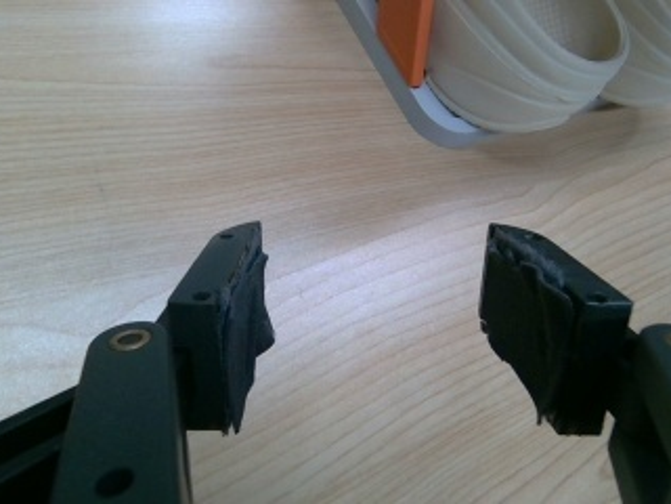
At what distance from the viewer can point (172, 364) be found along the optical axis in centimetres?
6.6

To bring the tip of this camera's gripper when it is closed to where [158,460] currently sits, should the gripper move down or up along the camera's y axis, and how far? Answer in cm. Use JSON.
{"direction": "down", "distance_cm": 1.7}

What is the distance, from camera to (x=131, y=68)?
186 mm

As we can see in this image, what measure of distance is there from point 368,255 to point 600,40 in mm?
160

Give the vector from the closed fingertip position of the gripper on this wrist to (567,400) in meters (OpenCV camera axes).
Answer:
(0.031, 0.019, -0.035)

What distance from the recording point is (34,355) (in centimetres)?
13.3

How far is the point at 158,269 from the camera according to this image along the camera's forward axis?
0.513 ft

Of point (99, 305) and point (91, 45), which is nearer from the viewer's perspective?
point (99, 305)

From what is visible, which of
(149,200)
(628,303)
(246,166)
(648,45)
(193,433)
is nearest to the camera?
(628,303)

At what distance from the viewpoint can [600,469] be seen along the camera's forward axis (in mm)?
188

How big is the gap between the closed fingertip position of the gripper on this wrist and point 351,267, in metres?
0.072

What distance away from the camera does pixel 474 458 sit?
170mm

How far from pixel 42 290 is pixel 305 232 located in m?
0.093

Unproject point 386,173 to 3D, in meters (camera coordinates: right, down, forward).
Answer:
(0.024, -0.037, 0.212)

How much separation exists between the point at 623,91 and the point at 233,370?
288 millimetres

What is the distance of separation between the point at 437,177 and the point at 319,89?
0.071 metres

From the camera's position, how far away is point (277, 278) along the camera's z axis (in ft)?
0.562

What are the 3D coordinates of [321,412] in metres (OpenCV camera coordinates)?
(-0.005, 0.055, 0.157)

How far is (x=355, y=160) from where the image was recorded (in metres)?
0.208

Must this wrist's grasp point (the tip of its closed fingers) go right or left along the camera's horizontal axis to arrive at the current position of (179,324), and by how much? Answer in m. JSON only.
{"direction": "left", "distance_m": 0.034}

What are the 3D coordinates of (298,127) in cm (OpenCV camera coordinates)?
(-1.7, -5.6, 20.5)

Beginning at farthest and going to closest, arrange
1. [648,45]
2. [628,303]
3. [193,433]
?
[648,45], [193,433], [628,303]

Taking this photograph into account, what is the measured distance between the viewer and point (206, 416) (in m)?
0.077

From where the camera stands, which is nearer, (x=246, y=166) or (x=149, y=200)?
(x=149, y=200)

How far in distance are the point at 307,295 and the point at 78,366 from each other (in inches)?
3.11
